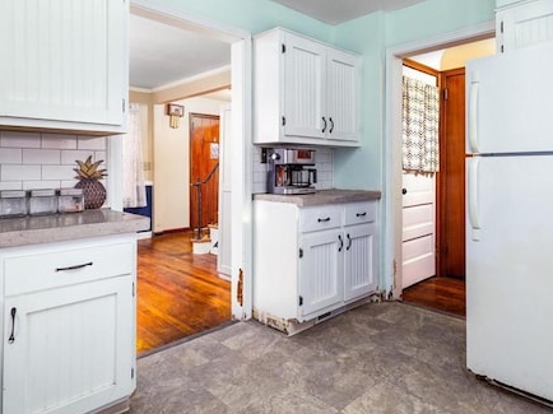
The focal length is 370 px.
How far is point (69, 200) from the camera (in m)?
1.998
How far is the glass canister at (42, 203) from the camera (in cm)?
192.5
